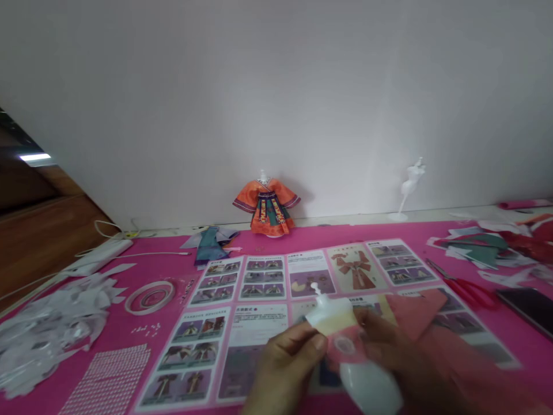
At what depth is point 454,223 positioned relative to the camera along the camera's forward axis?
0.51m

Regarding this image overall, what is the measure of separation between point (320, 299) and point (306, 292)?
7.23 inches

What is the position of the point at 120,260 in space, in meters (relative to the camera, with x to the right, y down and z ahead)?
(-0.430, 0.197, 0.547)

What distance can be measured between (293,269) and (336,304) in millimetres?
234

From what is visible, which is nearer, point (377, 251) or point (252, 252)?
point (377, 251)

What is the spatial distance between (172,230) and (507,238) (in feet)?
3.18

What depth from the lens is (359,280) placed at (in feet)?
1.19

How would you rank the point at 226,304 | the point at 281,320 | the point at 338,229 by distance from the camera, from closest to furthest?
1. the point at 281,320
2. the point at 226,304
3. the point at 338,229

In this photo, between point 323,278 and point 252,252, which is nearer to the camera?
point 323,278

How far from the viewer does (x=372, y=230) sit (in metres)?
0.55

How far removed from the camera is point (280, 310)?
0.33 meters

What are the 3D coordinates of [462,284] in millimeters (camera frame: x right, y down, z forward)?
(375, 206, 319)

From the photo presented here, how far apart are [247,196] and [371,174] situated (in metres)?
0.39

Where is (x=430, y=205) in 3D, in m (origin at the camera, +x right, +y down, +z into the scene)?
(0.566, -0.008, 0.604)

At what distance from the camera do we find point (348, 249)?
0.43m

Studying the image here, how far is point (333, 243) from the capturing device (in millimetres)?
498

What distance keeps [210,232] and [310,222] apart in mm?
333

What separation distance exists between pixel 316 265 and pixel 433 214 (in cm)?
51.5

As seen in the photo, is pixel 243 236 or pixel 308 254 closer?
pixel 308 254

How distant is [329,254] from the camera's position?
438 millimetres

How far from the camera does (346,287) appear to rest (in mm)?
354

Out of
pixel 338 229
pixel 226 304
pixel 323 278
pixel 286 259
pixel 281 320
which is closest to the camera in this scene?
pixel 281 320

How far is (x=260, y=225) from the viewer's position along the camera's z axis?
0.54 m
